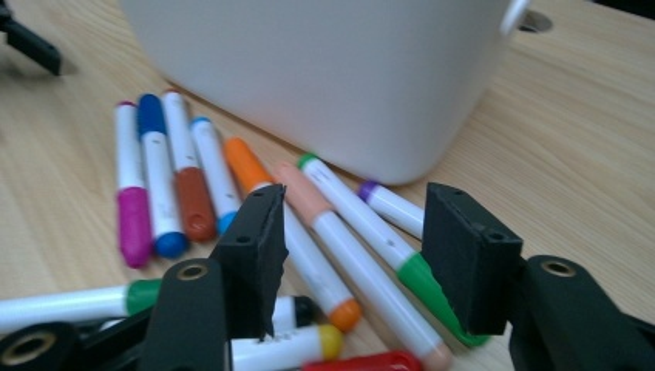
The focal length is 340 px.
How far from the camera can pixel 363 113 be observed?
158 millimetres

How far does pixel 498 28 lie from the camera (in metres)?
0.133

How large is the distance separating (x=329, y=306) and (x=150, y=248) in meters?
0.096

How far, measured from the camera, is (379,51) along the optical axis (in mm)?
130

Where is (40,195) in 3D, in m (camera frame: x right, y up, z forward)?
(-0.175, -0.005, 0.204)

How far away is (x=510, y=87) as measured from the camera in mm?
266

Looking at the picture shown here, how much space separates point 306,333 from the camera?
0.139 m

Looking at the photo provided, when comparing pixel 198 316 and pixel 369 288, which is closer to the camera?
pixel 198 316

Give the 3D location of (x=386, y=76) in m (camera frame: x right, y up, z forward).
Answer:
(0.025, 0.045, 0.137)

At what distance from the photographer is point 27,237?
0.611 ft

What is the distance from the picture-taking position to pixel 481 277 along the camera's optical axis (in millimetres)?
72

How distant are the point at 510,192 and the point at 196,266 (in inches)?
7.64

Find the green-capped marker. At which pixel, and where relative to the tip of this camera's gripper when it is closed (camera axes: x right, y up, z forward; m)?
(371, 232), offset (0.014, -0.015, 0.059)

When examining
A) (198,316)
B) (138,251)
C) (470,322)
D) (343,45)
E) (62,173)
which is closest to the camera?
(198,316)

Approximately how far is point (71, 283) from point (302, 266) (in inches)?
4.67

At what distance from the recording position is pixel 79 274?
0.567 ft

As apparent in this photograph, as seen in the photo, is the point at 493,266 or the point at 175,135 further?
the point at 175,135

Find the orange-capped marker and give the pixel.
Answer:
[309, 248]

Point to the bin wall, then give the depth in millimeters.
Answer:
(325, 70), 152 millimeters

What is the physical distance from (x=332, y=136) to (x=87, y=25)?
0.317 meters
